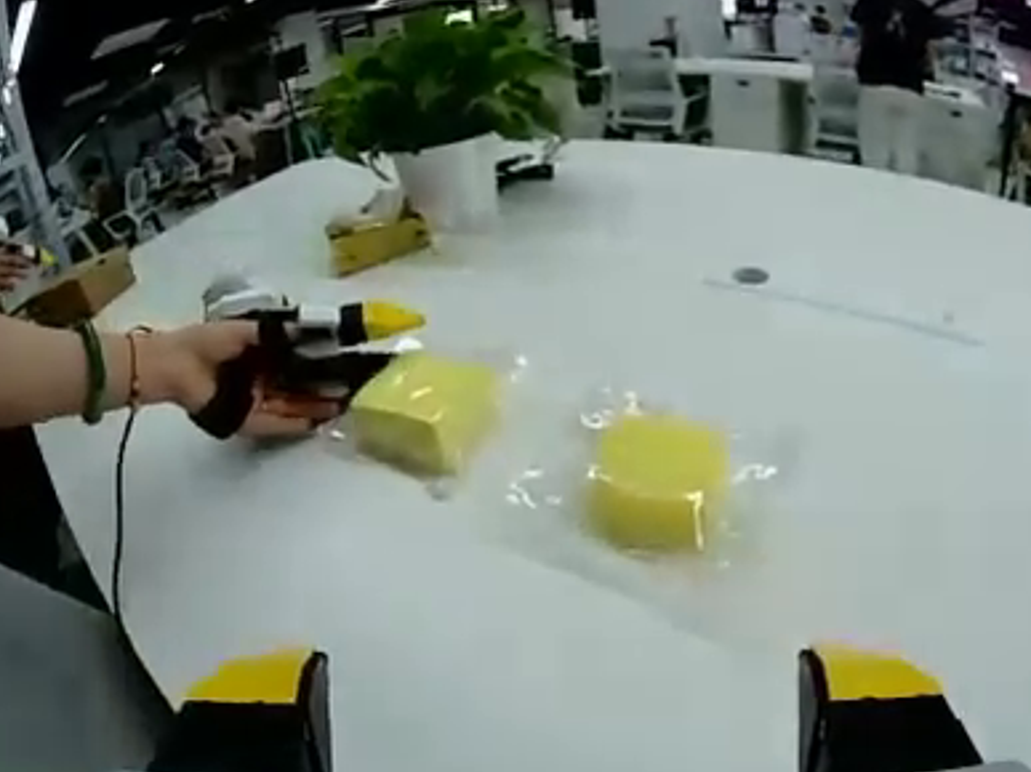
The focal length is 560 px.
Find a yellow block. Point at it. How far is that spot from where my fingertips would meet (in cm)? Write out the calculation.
Where the fingertips would meet: pixel (610, 641), depth ≈ 12.8 cm
Yellow block: pixel (662, 467), depth ≈ 30.4 cm
Ahead = object depth - fingertip depth = 30.4 - 12.8 = 17.6 cm
Right of the fingertips ≈ 4.2 cm
Down from the fingertips ≈ -2.5 cm
Straight-line distance = √(ahead² + right² + down²) = √(17.6² + 4.2² + (-2.5)²) = 18.3 cm
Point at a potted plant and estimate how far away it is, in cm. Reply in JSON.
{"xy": [419, 99], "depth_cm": 61.0}
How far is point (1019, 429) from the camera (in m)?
0.33
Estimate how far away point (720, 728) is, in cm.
21.9
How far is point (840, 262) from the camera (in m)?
0.57
